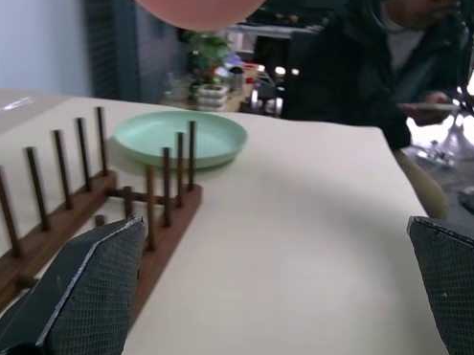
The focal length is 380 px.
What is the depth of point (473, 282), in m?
0.07
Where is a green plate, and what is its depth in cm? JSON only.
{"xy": [145, 133], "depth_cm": 56.6}
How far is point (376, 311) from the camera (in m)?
0.30
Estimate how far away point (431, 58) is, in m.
0.98
